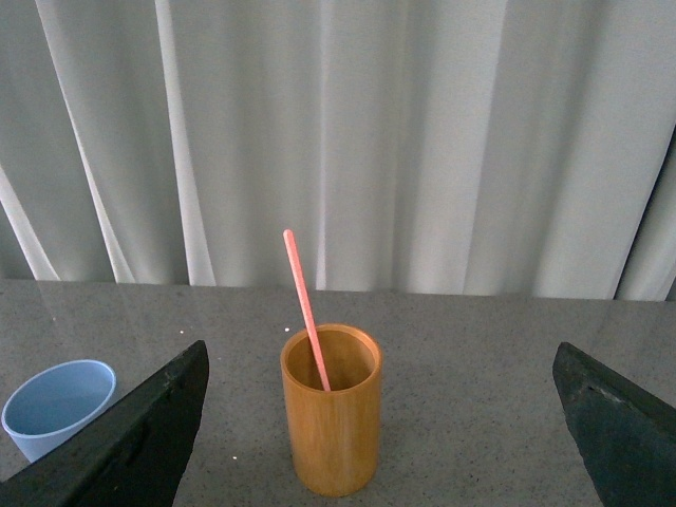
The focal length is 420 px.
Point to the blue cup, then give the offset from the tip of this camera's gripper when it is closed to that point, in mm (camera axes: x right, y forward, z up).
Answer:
(59,407), offset (-256, 270, -109)

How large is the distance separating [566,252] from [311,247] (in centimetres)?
37.5

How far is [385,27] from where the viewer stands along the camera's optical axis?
0.47 metres

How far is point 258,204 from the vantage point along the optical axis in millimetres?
611

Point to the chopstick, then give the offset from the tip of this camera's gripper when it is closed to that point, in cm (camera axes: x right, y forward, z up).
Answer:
(306,308), offset (-3.5, 25.9, -2.0)

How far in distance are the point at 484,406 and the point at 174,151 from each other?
48.6 cm

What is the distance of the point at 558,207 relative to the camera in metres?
0.58

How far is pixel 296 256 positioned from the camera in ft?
1.18

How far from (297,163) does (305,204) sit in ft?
0.20

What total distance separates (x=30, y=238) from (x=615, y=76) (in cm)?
83.1

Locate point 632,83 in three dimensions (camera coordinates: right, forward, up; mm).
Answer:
(342, 486, 204)

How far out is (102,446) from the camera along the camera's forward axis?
0.07m

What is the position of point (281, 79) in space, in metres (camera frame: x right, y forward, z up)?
(-0.072, 0.527, 0.226)

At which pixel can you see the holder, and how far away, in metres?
(331, 411), 0.314 metres

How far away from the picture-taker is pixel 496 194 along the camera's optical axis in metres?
0.56

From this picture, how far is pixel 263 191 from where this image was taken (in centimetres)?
60.3

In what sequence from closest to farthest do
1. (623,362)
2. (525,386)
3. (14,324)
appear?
(525,386) < (623,362) < (14,324)

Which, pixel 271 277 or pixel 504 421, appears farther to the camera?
pixel 271 277

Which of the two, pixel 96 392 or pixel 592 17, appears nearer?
pixel 96 392

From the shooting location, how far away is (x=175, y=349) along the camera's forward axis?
541 mm
